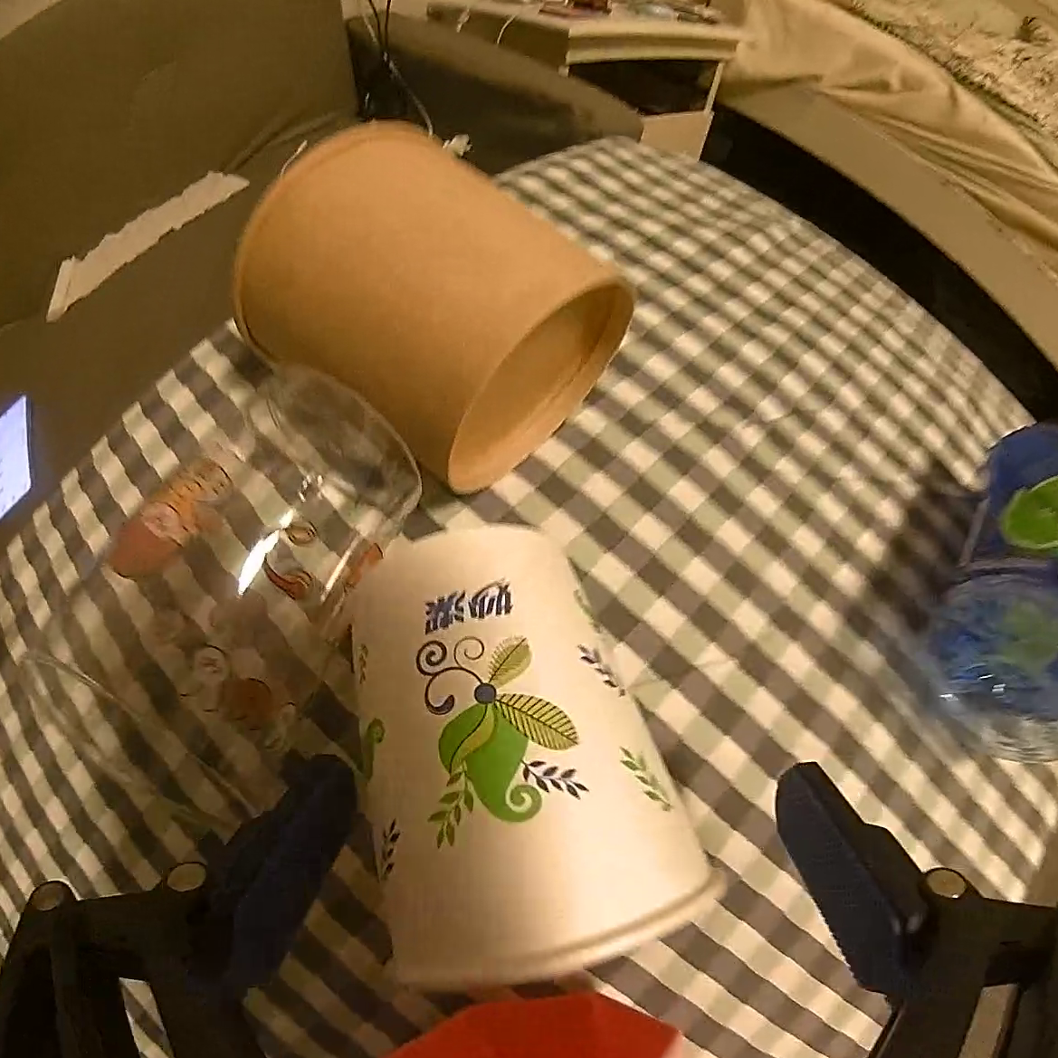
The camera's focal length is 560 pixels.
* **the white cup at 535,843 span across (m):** 0.051
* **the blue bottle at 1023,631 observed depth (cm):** 12.2
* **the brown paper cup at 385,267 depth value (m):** 0.102
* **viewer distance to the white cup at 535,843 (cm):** 7.8
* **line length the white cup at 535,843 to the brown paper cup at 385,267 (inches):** 4.7
